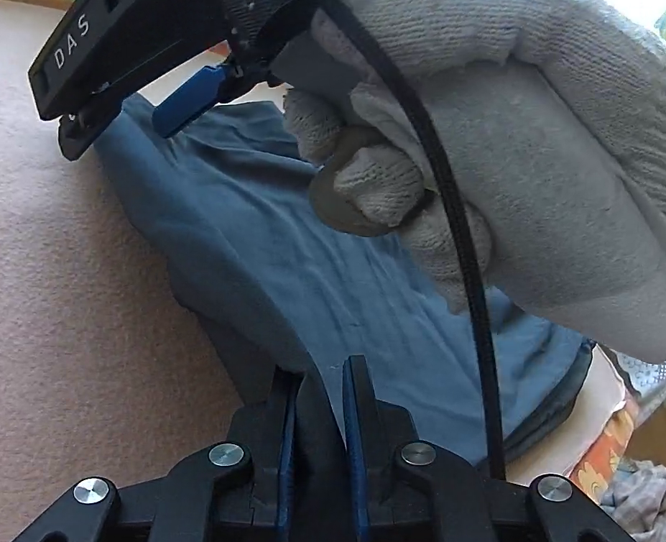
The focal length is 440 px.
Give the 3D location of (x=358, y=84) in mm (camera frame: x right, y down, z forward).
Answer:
(7, -46, 103)

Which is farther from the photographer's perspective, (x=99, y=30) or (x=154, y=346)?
(x=154, y=346)

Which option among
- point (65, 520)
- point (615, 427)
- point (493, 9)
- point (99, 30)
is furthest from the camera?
point (615, 427)

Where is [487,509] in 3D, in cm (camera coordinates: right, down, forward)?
(2.6, 3.9, 6.3)

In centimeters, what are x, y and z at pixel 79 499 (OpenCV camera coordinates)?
(-4.4, 4.0, 6.1)

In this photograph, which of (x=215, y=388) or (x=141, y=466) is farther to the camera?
(x=215, y=388)

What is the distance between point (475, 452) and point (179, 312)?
0.507 ft

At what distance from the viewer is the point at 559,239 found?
0.321 ft

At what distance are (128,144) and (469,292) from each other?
0.166 meters

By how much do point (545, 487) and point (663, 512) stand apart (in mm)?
844

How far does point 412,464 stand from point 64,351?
126mm

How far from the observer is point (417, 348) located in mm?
249

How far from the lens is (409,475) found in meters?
0.074

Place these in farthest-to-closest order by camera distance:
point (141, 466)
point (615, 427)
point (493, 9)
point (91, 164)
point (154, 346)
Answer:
1. point (615, 427)
2. point (91, 164)
3. point (154, 346)
4. point (141, 466)
5. point (493, 9)

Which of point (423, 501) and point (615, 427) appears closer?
point (423, 501)

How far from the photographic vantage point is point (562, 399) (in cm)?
29.5

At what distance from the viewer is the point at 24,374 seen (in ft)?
0.395

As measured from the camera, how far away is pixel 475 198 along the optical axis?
0.102m

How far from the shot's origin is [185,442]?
0.143 m

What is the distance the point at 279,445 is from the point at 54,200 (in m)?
0.167

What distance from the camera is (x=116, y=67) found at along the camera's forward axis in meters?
0.118

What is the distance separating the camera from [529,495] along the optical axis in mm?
66

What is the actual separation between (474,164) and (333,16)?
0.151 feet
